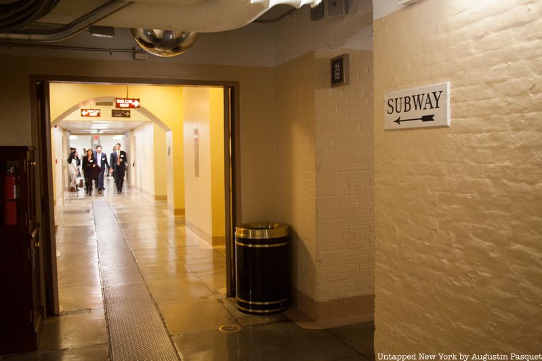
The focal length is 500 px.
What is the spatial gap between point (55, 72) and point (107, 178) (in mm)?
29699

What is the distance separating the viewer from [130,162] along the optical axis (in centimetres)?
2606

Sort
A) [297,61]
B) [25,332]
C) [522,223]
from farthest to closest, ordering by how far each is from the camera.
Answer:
[297,61]
[25,332]
[522,223]

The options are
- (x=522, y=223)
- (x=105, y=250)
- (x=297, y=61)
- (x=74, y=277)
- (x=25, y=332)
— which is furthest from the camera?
(x=105, y=250)

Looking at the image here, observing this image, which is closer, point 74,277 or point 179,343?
point 179,343

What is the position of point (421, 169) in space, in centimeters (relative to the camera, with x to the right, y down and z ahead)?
(84, -6, 278)

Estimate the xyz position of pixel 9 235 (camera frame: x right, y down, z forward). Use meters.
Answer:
(-2.26, 0.47, 4.29)

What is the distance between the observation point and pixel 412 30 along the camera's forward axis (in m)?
2.83

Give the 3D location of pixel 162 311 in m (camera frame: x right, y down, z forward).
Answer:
(-1.14, 1.39, 5.26)

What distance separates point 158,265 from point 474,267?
5.59 metres

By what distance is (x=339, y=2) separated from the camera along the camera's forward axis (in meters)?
4.22

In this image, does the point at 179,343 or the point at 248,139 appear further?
the point at 248,139

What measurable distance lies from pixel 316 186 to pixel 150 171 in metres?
13.3

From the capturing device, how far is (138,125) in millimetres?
20594

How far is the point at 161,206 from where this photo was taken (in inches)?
576

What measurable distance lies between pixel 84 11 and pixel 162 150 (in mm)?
13092

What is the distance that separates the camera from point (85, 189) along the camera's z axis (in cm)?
2144

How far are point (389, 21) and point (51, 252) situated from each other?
13.4ft

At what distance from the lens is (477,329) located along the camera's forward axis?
7.94 feet

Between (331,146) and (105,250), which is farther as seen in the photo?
(105,250)

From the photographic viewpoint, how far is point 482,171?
2.37m

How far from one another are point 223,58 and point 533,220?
13.5 ft

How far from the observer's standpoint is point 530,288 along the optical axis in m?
2.14
